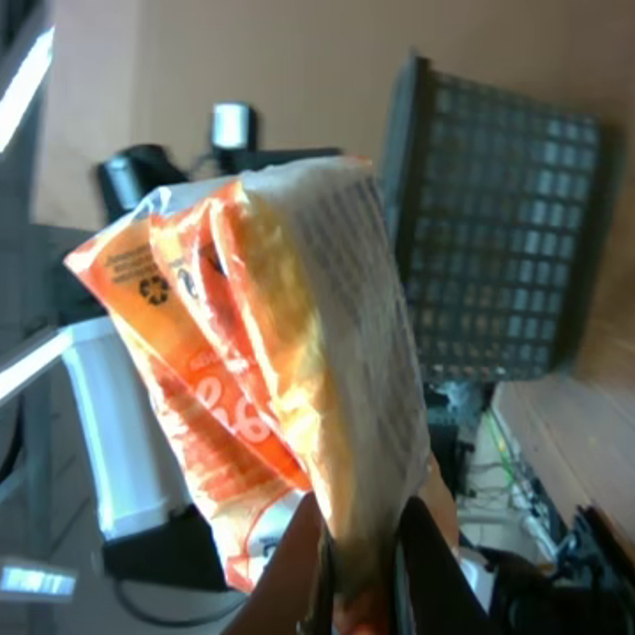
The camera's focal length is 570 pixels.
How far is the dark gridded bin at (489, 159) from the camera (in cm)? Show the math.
Actual span ≈ 35.4 cm
Opposite edges: (440, 379), (503, 91)
Span in pixels = √((503 - 440)² + (379 - 91)²) = 295 px
Depth = focal length · actual span / span in pixels = 570 · 35.4 / 295 = 68.4 cm
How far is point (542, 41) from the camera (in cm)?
96.2
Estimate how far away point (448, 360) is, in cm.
73.3
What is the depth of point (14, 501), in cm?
365.0
